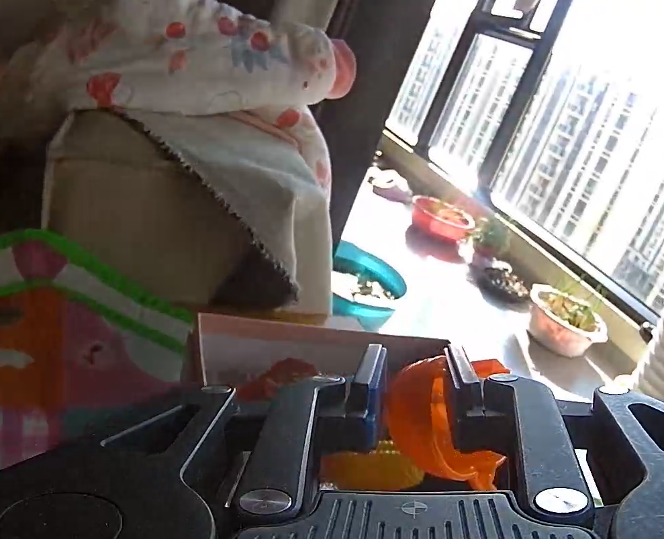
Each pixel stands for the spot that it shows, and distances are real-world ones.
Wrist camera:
- range pixel <140, 428> to pixel <83, 237>: 0.331 m
- viewer distance to pixel <398, 142>: 3.247 m
- pixel <16, 105> / pixel <357, 437> distance: 0.460 m
